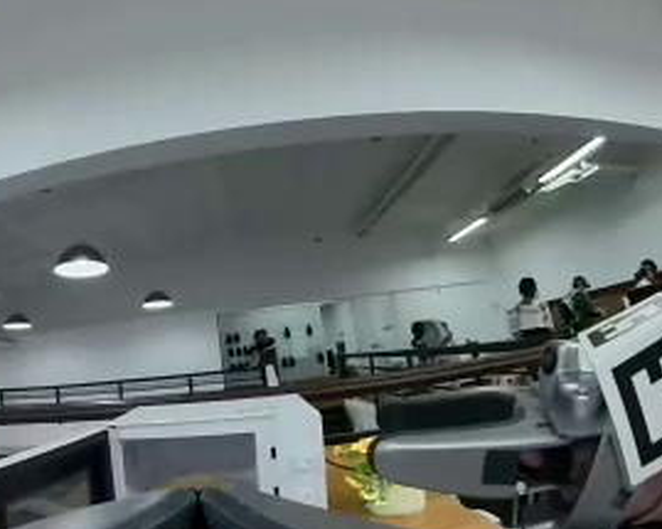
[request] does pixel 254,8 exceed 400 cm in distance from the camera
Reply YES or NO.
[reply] NO
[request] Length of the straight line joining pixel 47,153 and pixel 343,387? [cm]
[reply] 171
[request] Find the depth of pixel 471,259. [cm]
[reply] 738
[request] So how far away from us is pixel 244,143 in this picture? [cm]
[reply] 171
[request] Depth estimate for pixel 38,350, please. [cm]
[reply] 555
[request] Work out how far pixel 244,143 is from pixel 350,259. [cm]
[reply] 552
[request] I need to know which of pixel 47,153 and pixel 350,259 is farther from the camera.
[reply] pixel 350,259
